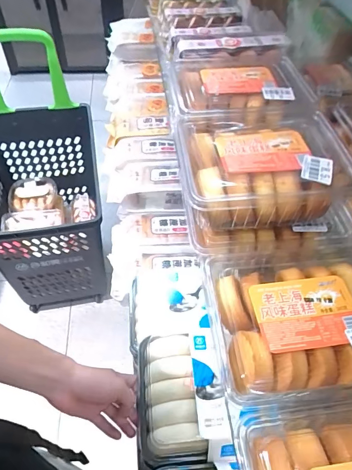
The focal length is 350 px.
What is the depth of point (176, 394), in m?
0.418
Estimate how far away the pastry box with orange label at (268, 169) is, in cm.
40.7
